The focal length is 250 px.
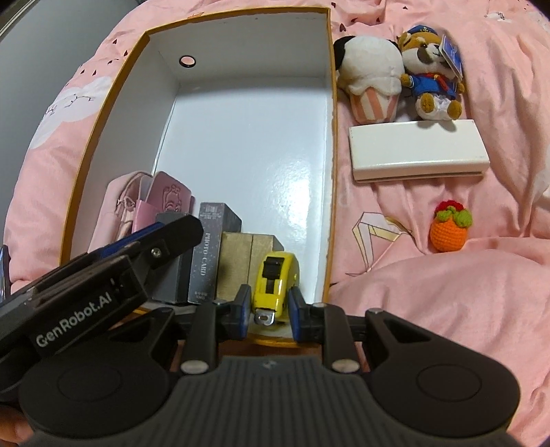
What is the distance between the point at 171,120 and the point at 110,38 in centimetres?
34.6

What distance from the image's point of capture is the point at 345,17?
0.258m

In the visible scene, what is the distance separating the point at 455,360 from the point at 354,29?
382mm

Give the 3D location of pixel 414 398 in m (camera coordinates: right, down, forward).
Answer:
(0.032, 0.037, 0.041)

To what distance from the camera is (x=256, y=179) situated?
10.72 inches

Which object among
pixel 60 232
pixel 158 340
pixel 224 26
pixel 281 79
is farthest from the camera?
pixel 281 79

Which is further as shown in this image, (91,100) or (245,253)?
(91,100)

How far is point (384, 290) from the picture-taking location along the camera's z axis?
18.2 cm

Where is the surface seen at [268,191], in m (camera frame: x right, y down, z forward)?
(-0.002, -0.042, 0.267)

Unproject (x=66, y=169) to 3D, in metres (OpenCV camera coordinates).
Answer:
(-0.227, -0.070, 0.214)

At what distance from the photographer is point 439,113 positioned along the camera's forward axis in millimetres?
187

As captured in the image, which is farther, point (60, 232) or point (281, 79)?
point (281, 79)

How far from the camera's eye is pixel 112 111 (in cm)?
20.4

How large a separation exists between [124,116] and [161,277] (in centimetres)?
17.8

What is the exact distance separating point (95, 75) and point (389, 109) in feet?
1.380

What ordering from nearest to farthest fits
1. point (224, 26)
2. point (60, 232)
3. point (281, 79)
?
point (60, 232) → point (224, 26) → point (281, 79)

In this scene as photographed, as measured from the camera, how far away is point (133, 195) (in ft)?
0.681

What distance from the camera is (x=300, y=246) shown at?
24.9 cm

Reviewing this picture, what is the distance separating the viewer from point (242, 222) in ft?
0.864

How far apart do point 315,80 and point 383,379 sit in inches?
13.28

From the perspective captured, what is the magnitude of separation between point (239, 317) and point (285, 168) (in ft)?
0.670

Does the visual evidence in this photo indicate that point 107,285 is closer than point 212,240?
Yes

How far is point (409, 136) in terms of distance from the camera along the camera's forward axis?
0.724 ft
